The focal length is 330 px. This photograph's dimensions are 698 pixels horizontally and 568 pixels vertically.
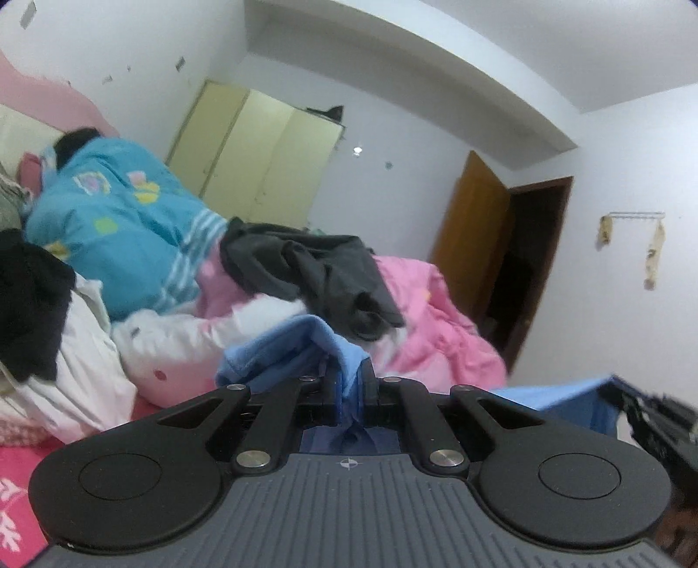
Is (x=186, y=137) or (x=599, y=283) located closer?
(x=599, y=283)

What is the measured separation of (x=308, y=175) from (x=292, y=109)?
478mm

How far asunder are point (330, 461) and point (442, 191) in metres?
2.762

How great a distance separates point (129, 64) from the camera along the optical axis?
948mm

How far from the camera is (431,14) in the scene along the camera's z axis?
5.071 feet

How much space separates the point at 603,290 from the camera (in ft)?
4.705

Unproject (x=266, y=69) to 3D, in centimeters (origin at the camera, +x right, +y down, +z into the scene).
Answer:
(-69.2, -181.1, 219.0)

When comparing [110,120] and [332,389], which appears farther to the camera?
[110,120]

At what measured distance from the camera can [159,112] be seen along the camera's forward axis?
56.40 inches

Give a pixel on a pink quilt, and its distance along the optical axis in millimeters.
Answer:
(436, 328), 826 millimeters

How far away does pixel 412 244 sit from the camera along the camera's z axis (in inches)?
102.24

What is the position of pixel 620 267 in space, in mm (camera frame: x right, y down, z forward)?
(1496, -123, 1353)

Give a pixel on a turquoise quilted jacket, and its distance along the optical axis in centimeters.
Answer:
[122,232], 47.6 centimeters

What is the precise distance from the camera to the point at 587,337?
57.45 inches

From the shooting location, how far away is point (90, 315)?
0.365 m

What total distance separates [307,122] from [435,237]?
53.27 inches

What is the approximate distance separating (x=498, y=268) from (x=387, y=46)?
2.098 metres

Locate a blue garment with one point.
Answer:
[279,350]

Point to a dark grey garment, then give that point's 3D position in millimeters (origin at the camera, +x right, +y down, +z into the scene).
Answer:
[306,267], at (-69, -35, 504)

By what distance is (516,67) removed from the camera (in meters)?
1.702

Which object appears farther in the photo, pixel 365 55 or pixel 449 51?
pixel 365 55
